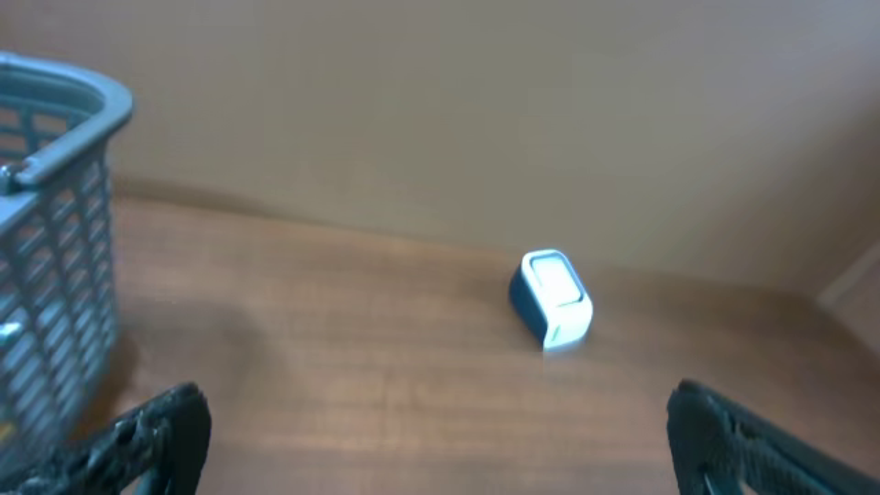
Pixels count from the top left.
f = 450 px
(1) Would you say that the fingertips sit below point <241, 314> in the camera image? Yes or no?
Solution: yes
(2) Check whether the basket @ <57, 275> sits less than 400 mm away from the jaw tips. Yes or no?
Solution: yes
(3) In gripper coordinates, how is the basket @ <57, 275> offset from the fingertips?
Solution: left by 265 mm, down by 79 mm and forward by 192 mm
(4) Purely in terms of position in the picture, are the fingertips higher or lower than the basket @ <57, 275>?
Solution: lower
